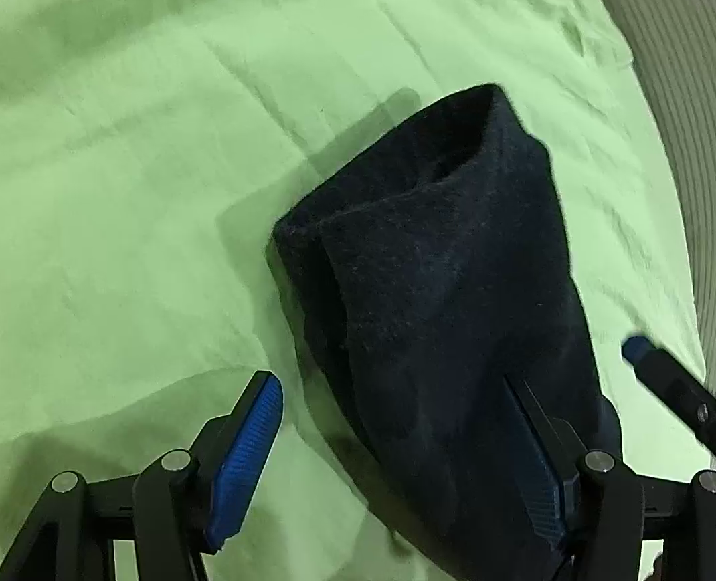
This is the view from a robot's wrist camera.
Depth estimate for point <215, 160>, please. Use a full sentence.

Looking through the camera, point <215, 160> is about 0.14 m away.

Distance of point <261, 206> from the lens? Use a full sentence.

The estimated depth of point <261, 206> from the camera is 0.15 m.

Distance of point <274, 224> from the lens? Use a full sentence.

In this image, the depth of point <274, 224> is roughly 0.15 m.

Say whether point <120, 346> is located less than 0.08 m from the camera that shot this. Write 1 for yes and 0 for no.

0

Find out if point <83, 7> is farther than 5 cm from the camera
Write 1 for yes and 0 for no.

1

